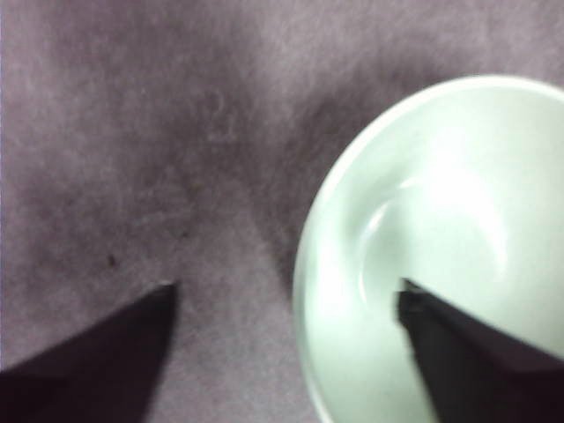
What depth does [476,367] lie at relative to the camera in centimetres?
8.9

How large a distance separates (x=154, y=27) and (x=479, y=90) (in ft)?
0.424

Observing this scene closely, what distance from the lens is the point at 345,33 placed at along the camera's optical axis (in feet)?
0.607

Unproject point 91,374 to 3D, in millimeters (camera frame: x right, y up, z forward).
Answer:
(-41, -34, 84)

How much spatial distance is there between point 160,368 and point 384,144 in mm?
100

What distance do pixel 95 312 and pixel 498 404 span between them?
14.0 centimetres

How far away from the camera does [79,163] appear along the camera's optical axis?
0.522 ft

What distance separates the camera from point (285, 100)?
177mm

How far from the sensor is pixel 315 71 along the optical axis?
181 millimetres

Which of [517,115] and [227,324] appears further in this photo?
[227,324]

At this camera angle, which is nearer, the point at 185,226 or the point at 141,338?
the point at 141,338

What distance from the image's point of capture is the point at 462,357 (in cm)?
9.5

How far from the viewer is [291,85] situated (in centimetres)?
17.8

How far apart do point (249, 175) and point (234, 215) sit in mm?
18

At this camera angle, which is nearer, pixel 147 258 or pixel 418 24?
pixel 147 258

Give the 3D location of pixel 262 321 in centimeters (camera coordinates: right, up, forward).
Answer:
(-1.1, -4.6, 17.0)

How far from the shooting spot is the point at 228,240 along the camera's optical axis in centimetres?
16.9
